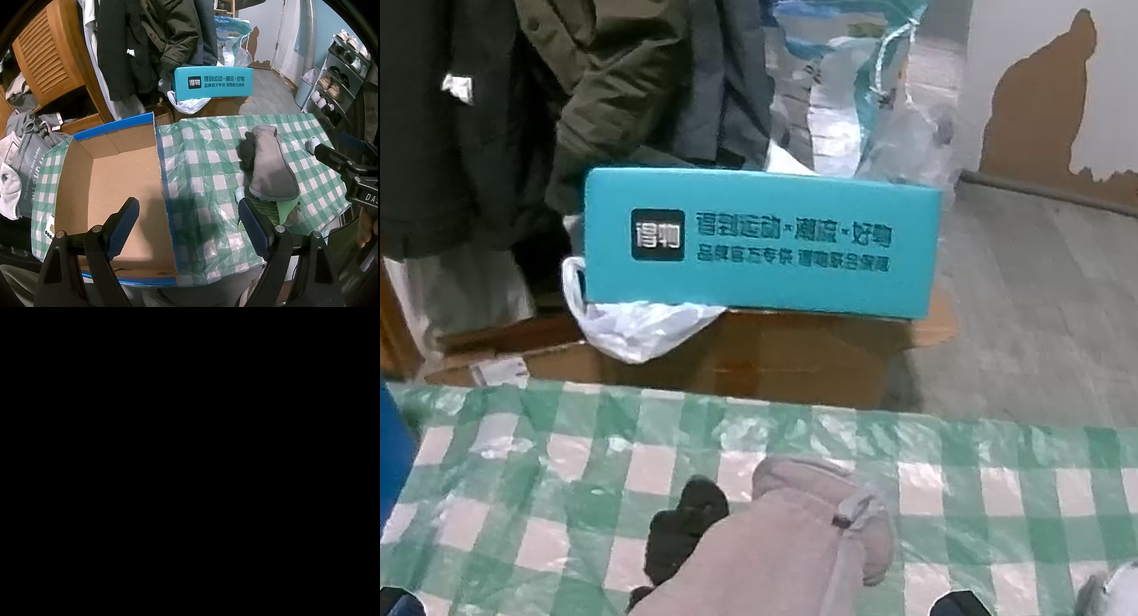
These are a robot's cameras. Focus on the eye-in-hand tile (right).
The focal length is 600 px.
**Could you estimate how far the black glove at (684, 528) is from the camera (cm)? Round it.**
30 centimeters

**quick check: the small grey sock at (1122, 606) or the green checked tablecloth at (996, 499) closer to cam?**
the small grey sock

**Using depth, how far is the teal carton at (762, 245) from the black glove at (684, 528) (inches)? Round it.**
13 inches

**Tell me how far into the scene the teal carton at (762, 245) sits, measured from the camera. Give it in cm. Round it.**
57 centimeters

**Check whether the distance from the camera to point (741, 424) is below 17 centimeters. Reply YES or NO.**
NO

